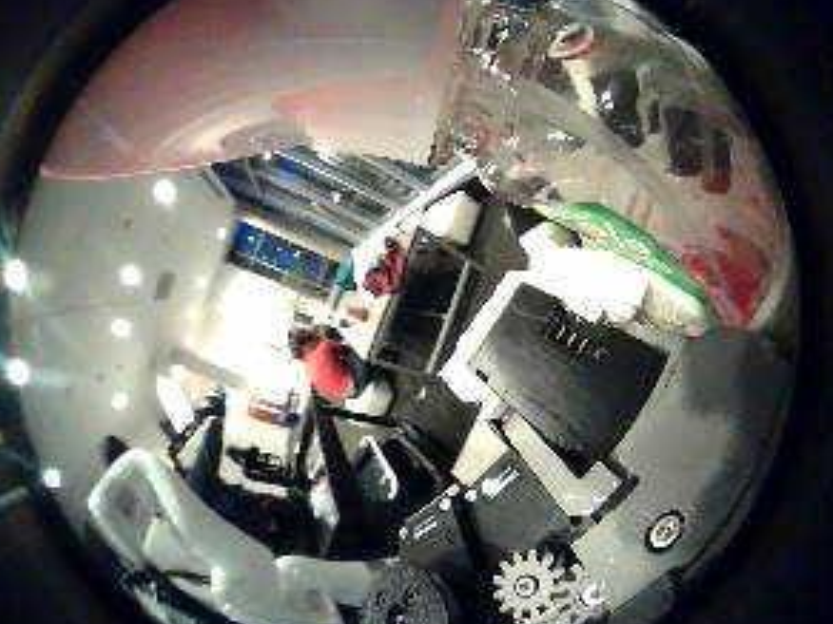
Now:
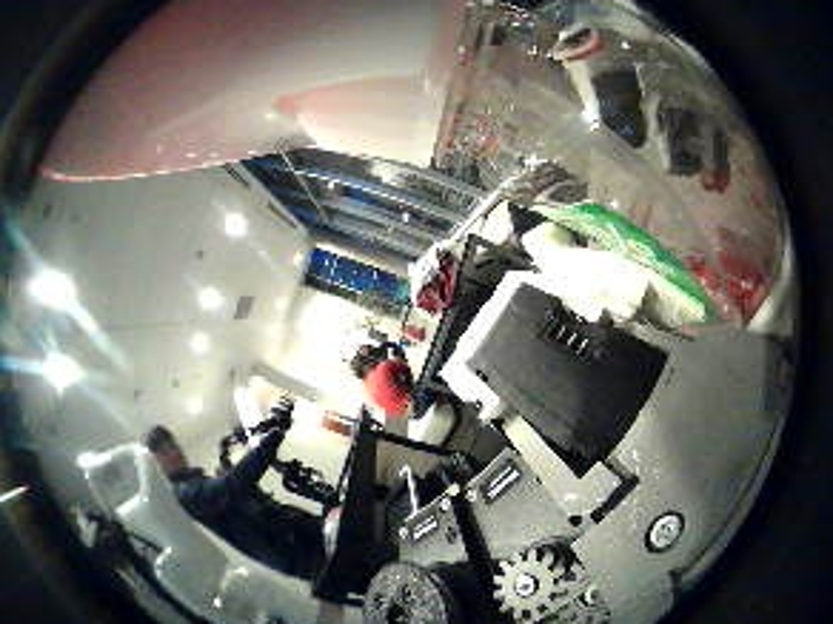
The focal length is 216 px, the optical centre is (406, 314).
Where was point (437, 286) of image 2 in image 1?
[385, 271]
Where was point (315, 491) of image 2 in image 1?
[278, 476]
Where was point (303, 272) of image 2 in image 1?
[228, 248]
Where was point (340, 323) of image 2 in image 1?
[266, 305]
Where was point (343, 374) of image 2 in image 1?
[267, 358]
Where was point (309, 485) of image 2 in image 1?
[270, 471]
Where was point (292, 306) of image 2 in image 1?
[214, 285]
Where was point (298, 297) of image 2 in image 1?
[220, 276]
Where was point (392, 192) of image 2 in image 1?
[334, 171]
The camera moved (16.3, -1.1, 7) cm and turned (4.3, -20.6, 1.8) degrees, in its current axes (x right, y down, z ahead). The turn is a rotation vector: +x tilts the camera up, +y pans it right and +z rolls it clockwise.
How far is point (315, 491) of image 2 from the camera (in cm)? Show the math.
Match in image 1: (278, 476)
Lens distortion: too large to triangulate
Depth ≈ 83.3 cm
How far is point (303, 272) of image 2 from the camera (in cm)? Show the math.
Match in image 1: (228, 248)
Lens distortion: too large to triangulate
Depth ≈ 665.4 cm
